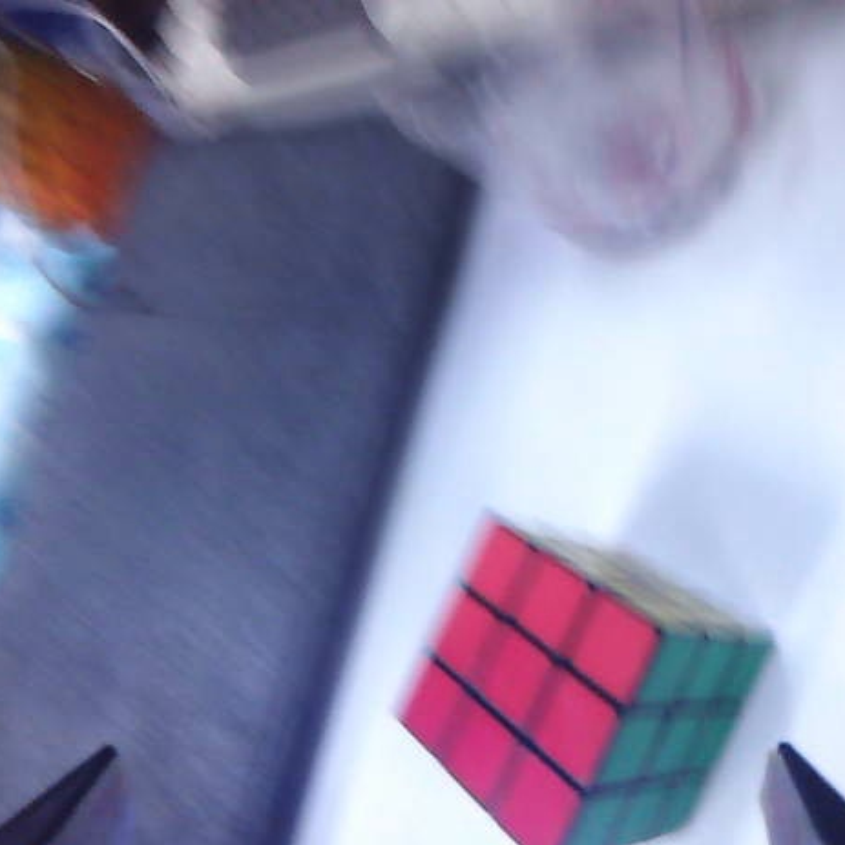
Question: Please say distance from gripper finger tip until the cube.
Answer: 9.3 cm

